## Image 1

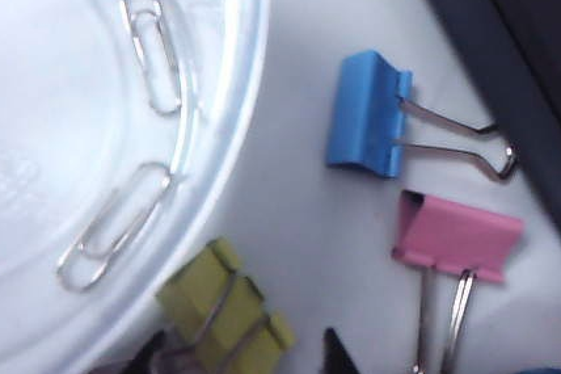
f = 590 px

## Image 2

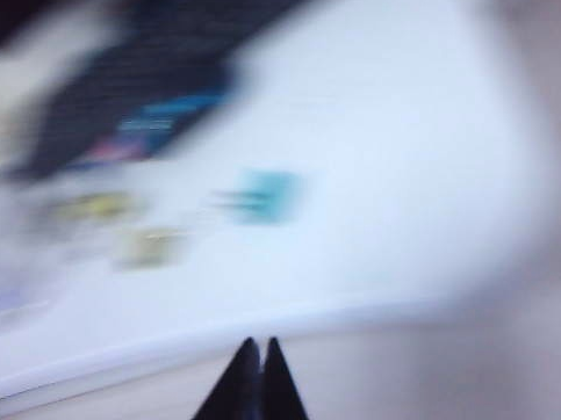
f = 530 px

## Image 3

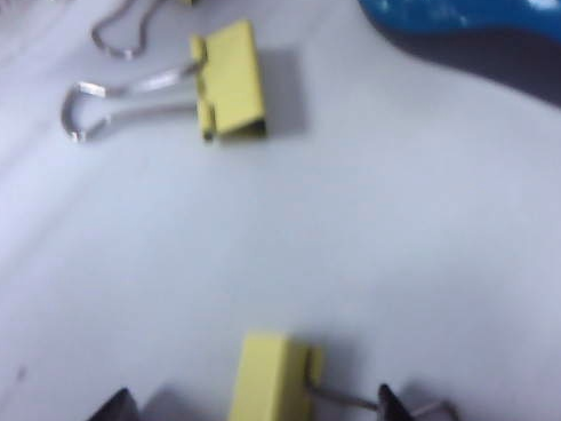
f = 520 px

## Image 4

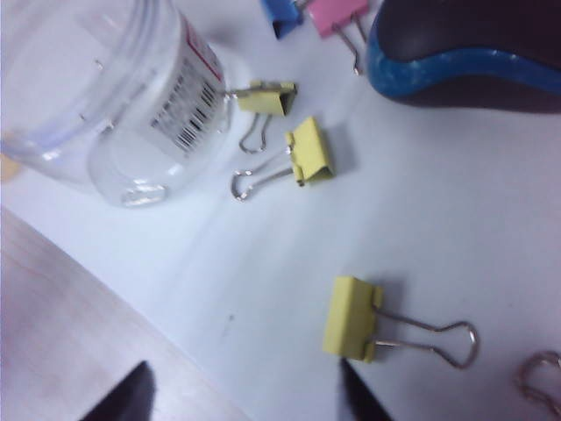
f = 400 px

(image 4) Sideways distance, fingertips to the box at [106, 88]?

6cm to the left

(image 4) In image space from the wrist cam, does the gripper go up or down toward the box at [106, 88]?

up

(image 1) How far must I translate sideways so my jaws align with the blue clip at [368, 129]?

2cm to the right

